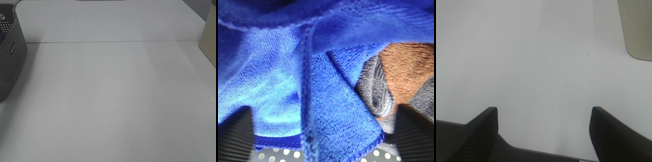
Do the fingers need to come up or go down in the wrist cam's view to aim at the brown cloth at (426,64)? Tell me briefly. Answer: Up, as the camera sees it.
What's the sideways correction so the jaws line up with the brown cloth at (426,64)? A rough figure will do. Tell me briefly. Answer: 2 inches to the right, more or less.
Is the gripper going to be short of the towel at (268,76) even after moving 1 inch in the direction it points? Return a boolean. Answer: true
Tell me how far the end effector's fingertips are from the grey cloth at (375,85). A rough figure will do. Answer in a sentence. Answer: That's about 2 inches.
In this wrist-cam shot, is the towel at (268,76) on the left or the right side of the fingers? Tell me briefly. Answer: Confirmed: left.
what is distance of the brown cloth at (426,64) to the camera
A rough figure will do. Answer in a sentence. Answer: The camera is 5 inches from the brown cloth at (426,64).
